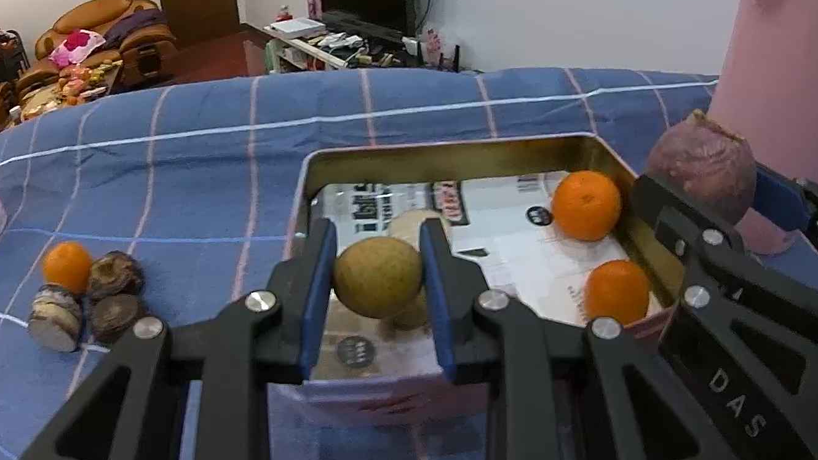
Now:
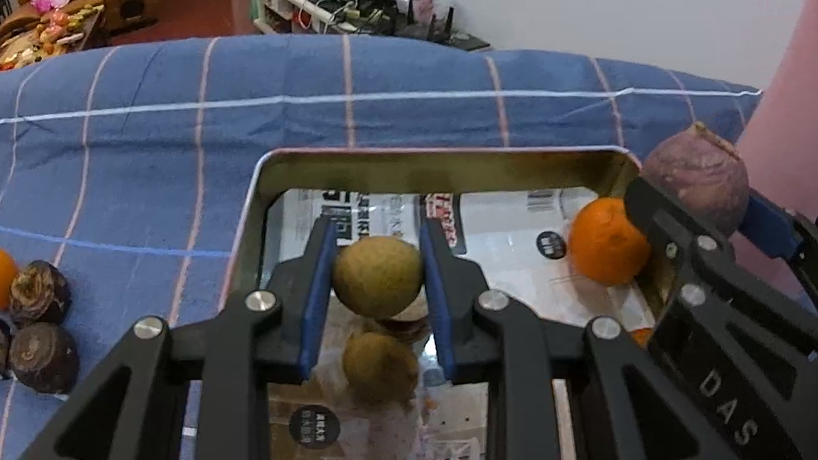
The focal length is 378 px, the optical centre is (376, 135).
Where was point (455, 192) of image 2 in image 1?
[457, 179]
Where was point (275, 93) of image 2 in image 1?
[312, 115]
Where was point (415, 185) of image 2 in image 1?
[426, 175]
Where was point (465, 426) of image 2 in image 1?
hidden
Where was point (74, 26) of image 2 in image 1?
[95, 80]
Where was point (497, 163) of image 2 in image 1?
[490, 156]
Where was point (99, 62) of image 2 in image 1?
[158, 97]
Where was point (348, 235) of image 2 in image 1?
[375, 216]
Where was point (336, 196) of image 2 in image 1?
[364, 187]
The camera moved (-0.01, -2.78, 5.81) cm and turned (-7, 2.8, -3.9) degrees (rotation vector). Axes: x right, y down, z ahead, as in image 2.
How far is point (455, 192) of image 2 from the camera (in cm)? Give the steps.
In image 1: (457, 179)
Lens distortion: small
Without the rotation = (457, 179) rotated by (7, -2.8, 3.9) degrees = (436, 137)
Shift in y = 137 − 192 = -55 px
Pixels from centre = 137 − 135 = 2 px
Depth = (focal length × move down − pixels from centre × move ahead) ÷ shift = (378 × (-2.78) − 2 × 5.81) ÷ (-55) = (-1050.84 − 11.62) ÷ (-55) = -1062.46 ÷ (-55) = 19.3 cm
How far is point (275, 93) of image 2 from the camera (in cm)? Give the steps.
In image 1: (312, 115)
Lens distortion: small
Without the rotation = (312, 115) rotated by (7, -2.8, 3.9) degrees = (295, 63)
Shift in y = 63 − 93 = -30 px
Pixels from centre = 63 − 135 = -72 px
Depth = (focal length × move down − pixels from centre × move ahead) ÷ shift = (378 × (-2.78) − (-72) × 5.81) ÷ (-30) = (-1050.84 − (-418.32)) ÷ (-30) = -632.52 ÷ (-30) = 21.1 cm
